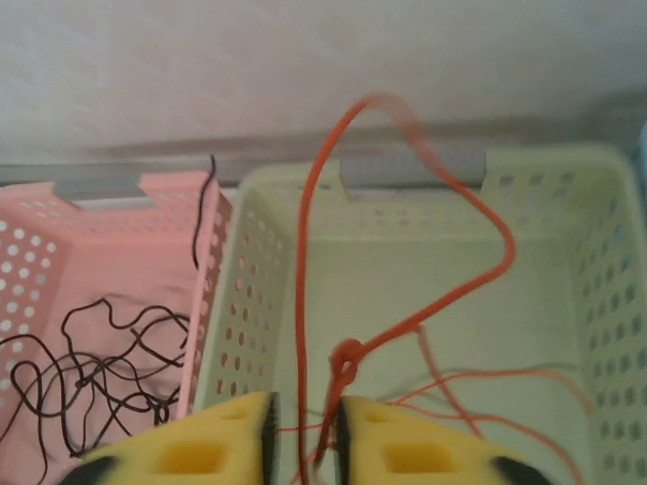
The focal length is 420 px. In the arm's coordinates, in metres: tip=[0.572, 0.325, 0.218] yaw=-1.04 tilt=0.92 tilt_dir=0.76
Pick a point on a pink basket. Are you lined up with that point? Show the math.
Pink basket: pixel (45, 256)
Spot straight below the gripper: (396, 435)
Error right in the picture ≈ -0.290 m
Error up in the picture ≈ 0.146 m
Picture right, in the arm's axes = (cos(yaw), sin(yaw)) = (cos(-1.04), sin(-1.04)) = (0.506, -0.862)
Picture up, in the arm's axes = (-sin(yaw), cos(yaw)) = (0.862, 0.506)
Move = error right * picture right + error up * picture up = -0.290 * (0.506, -0.862) + 0.146 * (0.862, 0.506) = (-0.021, 0.324) m
Target = tip + move = (0.572, 0.325) + (-0.021, 0.324) = (0.551, 0.649) m
Length of the move = sqrt((-0.021)^2 + 0.324^2) = 0.325 m
Lined up (within 0.02 m)? 0.325 >= 0.02, so no
